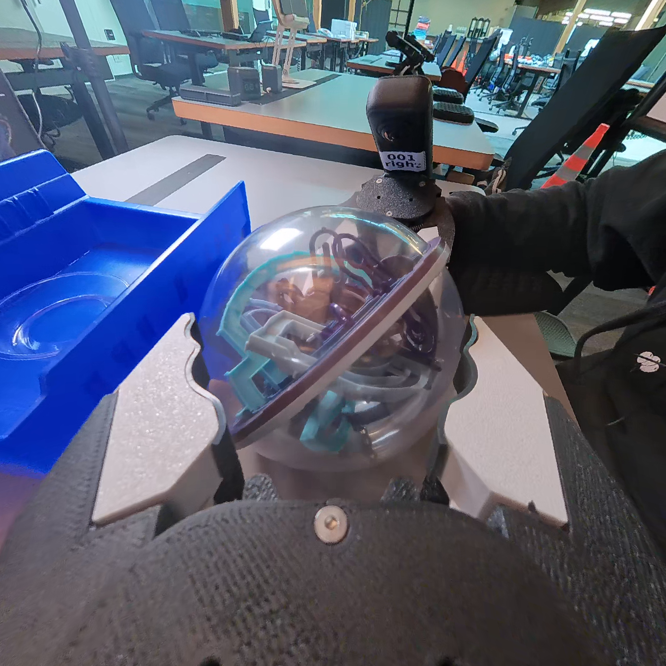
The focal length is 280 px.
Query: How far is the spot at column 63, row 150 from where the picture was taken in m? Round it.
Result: 2.35
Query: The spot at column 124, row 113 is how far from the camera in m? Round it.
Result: 3.27
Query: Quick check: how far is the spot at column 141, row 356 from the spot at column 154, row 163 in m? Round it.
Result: 0.56
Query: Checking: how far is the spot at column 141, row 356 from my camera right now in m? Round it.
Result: 0.19
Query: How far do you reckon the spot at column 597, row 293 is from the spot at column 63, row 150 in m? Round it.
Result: 4.16
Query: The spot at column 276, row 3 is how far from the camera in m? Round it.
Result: 0.78
